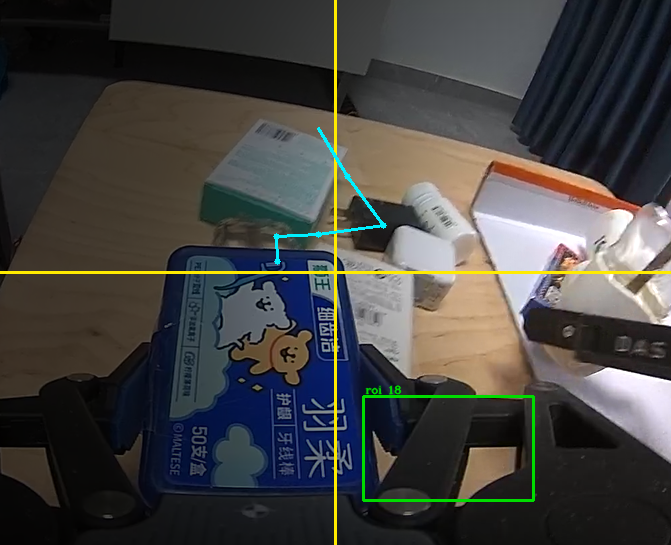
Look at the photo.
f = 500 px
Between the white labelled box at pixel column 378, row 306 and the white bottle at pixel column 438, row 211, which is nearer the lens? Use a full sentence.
Comparing the white bottle at pixel column 438, row 211 with the white labelled box at pixel column 378, row 306, the nearer to the camera is the white labelled box.

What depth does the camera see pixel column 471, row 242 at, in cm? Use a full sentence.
The camera is separated from pixel column 471, row 242 by 34 centimeters.

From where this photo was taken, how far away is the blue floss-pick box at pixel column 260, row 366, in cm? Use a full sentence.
Relative to the camera, the blue floss-pick box at pixel column 260, row 366 sits at a depth of 13 centimeters.

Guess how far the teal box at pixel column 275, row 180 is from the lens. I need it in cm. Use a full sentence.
The distance between the lens and the teal box at pixel column 275, row 180 is 31 centimeters.

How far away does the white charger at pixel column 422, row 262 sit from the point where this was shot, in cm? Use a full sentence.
Measured from the camera, the white charger at pixel column 422, row 262 is 30 centimeters away.

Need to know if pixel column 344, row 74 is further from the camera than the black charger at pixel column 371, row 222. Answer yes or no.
Yes

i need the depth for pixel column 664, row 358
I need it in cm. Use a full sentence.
In camera coordinates, pixel column 664, row 358 has a depth of 19 centimeters.

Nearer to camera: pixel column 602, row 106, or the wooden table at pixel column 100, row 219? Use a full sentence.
Between pixel column 602, row 106 and the wooden table at pixel column 100, row 219, the one that comes first in depth is the wooden table at pixel column 100, row 219.

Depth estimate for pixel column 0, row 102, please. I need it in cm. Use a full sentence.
From the viewpoint of this photo, pixel column 0, row 102 is 95 centimeters away.

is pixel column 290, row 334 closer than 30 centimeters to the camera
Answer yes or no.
Yes

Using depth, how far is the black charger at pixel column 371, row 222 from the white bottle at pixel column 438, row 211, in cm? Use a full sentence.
The black charger at pixel column 371, row 222 and the white bottle at pixel column 438, row 211 sit about 5 centimeters from each other.

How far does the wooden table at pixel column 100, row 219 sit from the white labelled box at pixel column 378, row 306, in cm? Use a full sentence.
Between the white labelled box at pixel column 378, row 306 and the wooden table at pixel column 100, row 219, the distance is 17 centimeters.

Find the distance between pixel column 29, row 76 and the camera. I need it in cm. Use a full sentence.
In this image, the depth of pixel column 29, row 76 is roughly 106 centimeters.

